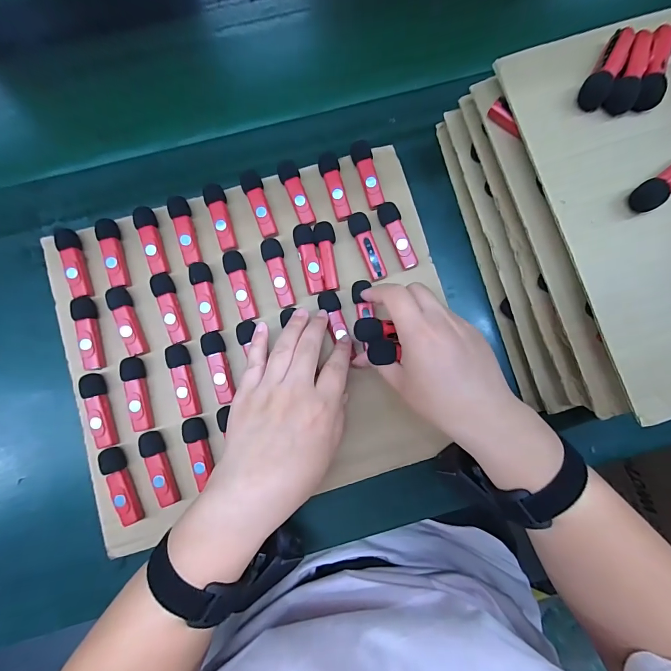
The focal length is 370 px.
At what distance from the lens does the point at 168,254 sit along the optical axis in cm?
35.4

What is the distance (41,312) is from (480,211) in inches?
16.47

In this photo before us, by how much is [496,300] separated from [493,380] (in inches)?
4.72

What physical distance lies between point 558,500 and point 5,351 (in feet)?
1.542

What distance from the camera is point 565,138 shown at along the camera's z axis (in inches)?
11.02

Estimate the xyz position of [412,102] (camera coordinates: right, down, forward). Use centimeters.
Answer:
(7.9, -23.8, 37.7)

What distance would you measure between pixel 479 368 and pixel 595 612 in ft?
0.603

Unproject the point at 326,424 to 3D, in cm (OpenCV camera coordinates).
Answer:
(-0.6, 6.4, 26.5)

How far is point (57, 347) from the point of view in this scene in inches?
13.49

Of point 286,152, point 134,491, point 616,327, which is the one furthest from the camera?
point 286,152

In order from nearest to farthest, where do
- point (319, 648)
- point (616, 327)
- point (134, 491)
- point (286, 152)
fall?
point (319, 648), point (616, 327), point (134, 491), point (286, 152)

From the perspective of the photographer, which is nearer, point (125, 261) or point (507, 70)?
point (507, 70)

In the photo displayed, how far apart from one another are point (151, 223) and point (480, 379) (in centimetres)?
31.7

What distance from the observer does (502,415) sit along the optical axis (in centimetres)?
24.9

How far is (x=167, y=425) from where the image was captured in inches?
13.29

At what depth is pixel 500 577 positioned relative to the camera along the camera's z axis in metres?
0.389

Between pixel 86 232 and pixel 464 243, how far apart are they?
1.194 feet

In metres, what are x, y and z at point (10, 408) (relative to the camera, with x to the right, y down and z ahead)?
(-0.299, 0.067, 0.338)

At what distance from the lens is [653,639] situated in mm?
228

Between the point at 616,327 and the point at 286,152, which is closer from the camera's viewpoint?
the point at 616,327

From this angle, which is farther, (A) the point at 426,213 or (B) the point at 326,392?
(A) the point at 426,213

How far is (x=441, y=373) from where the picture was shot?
0.832 ft

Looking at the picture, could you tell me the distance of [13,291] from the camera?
13.53 inches
